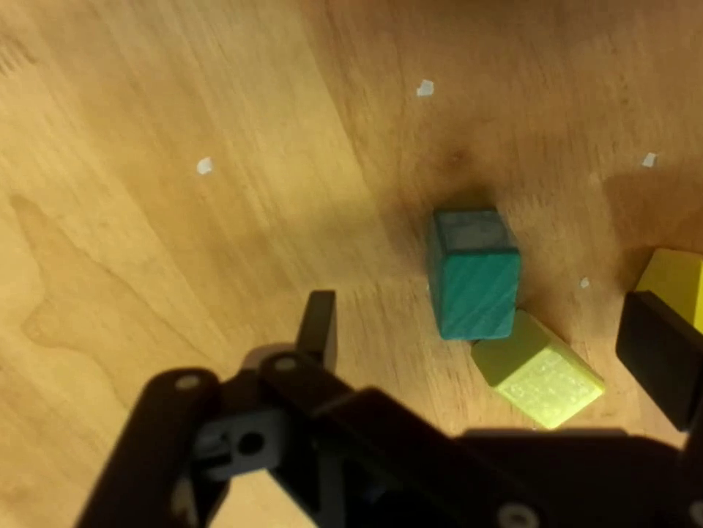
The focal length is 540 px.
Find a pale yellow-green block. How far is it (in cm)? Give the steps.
Location: (533, 369)
Endpoints: (508, 400), (563, 342)
Size in pixels = √((563 - 508)² + (400 - 342)²) = 80 px
Physical size ≈ 2.9 cm
Distance = focal length × physical size / size in pixels = 540 × 2.9 / 80 = 19.6 cm
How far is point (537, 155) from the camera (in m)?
0.182
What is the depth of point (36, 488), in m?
0.257
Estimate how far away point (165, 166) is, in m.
0.180
